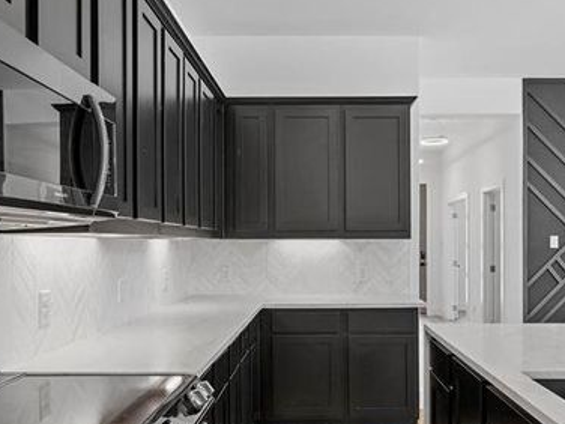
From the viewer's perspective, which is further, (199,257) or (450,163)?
(450,163)

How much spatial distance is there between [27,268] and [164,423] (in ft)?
3.34

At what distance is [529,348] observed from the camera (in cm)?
238

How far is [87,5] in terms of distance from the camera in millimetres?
2124

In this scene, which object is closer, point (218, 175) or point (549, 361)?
point (549, 361)

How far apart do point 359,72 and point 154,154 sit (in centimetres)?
258

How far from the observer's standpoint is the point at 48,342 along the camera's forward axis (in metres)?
2.49

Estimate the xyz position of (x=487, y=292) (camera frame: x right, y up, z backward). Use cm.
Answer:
(252, -99, -770)

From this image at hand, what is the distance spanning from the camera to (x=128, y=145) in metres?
2.45

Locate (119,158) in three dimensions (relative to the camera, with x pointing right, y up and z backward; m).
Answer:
(-0.56, 0.18, -2.31)

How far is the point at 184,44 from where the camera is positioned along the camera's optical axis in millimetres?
3483

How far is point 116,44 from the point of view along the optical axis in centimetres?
238

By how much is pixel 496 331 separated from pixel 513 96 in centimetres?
424

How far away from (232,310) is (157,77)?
1.63 meters

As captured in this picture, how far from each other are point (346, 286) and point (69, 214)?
3.56 m

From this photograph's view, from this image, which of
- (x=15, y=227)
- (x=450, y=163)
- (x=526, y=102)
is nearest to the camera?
(x=15, y=227)

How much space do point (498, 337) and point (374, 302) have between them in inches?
74.5

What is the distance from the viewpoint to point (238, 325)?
3315 mm

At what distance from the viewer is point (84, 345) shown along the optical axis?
2.74 m

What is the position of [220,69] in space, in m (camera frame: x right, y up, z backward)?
(-0.47, 1.09, -5.08)

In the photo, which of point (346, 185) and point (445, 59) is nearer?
point (346, 185)

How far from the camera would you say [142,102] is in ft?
8.80

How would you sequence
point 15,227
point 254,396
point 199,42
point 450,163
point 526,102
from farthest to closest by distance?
point 450,163
point 526,102
point 199,42
point 254,396
point 15,227
